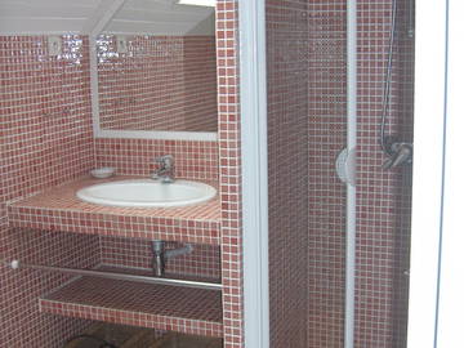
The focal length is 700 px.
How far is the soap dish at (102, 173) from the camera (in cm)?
293.0
